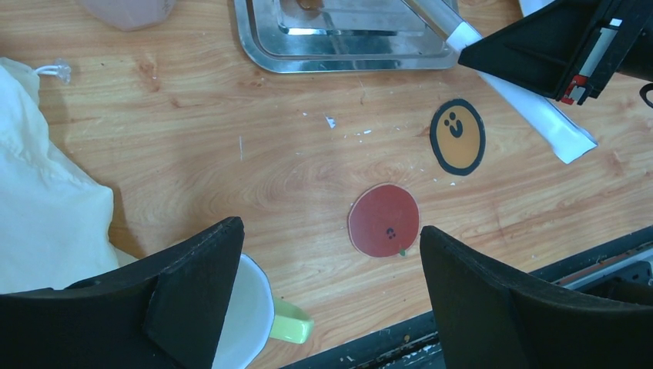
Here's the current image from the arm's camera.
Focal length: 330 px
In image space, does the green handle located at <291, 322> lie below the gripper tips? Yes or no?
yes
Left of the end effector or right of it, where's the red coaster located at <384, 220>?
right
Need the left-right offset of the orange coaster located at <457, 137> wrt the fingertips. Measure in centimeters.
14.6 centimeters right
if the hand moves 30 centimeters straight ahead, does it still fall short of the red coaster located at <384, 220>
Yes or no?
no
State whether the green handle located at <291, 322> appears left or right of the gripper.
left
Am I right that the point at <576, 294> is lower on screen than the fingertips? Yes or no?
yes
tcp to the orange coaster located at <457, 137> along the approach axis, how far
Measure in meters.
0.222 meters
